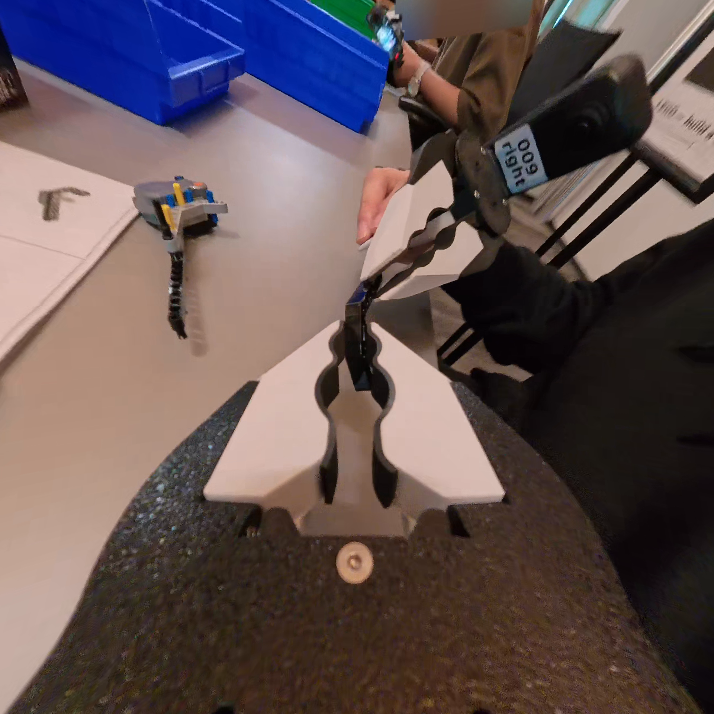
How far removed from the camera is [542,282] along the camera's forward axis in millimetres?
330

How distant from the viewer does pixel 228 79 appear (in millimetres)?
394

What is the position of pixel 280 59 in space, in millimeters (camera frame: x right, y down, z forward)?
(-129, -504, 507)

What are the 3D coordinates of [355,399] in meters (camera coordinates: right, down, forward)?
(-0.001, 0.033, 0.231)

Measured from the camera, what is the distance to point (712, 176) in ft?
1.35

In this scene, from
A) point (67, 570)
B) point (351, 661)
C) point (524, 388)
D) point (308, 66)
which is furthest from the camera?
point (308, 66)

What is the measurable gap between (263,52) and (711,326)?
2.294ft

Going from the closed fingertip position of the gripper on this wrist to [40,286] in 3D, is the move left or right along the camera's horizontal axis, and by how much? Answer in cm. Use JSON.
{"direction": "left", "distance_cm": 19.7}

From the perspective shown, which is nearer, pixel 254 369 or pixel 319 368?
pixel 319 368

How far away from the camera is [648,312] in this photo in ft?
0.84

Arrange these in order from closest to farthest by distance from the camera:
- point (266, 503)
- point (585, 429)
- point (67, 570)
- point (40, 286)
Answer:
point (266, 503) < point (67, 570) < point (40, 286) < point (585, 429)

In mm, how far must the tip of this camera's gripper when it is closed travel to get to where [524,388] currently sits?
272

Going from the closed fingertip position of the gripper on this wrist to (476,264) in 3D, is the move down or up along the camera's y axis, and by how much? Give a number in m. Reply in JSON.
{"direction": "up", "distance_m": 0.048}

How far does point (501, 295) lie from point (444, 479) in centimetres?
31.1

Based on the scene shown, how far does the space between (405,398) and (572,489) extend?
20.1 centimetres

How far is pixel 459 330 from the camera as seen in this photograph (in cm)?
116.1

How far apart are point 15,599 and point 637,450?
332mm

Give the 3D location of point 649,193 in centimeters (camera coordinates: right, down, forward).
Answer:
(228.3, -127.7, 233.5)

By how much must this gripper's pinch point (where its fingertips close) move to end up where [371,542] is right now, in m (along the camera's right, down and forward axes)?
(0.003, 0.047, -0.100)

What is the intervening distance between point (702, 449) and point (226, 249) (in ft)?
1.19

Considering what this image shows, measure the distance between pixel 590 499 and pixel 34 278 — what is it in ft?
1.27

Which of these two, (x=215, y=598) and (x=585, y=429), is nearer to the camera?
(x=215, y=598)

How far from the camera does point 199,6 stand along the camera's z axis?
0.39 m

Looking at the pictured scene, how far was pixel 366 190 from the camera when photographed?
0.21 m

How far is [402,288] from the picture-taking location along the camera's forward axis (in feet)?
0.54

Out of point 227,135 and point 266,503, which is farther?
point 227,135

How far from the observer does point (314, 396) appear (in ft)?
0.30
